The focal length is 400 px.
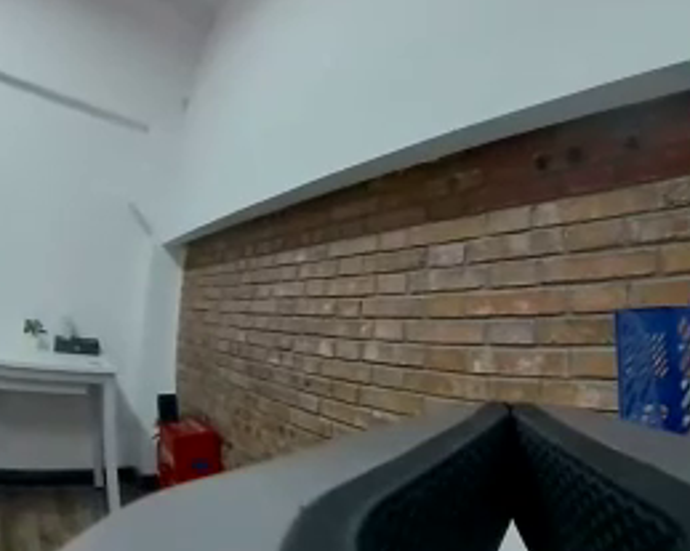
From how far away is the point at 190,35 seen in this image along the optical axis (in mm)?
2765

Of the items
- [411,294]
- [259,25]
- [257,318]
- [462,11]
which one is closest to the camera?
[462,11]

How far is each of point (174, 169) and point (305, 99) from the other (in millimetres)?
1603

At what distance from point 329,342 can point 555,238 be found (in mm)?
773

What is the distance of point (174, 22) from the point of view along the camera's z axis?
106.38 inches

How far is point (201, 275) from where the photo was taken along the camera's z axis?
2.316 m

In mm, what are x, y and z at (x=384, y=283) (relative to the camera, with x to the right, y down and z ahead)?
(102, 22, 1081)

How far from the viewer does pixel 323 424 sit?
1258mm

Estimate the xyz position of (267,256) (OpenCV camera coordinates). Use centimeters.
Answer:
(-30.0, -6.9, 166.1)

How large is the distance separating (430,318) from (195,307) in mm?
1708

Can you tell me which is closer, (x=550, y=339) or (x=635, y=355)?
(x=635, y=355)

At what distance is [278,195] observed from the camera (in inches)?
53.11

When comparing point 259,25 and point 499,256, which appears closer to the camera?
point 499,256

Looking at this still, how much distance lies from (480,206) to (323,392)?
751 millimetres

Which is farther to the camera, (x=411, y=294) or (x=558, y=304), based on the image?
(x=411, y=294)

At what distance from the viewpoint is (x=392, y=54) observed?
95.4 centimetres

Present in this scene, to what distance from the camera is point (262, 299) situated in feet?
5.435

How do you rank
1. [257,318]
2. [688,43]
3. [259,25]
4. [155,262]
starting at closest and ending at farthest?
[688,43], [257,318], [259,25], [155,262]

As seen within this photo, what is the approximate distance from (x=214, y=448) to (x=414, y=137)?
66.21 inches

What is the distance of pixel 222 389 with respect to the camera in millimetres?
1922

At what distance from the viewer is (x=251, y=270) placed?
69.66 inches

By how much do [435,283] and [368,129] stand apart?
419 mm

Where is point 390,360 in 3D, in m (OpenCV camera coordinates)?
(0.107, 0.216, 1.039)
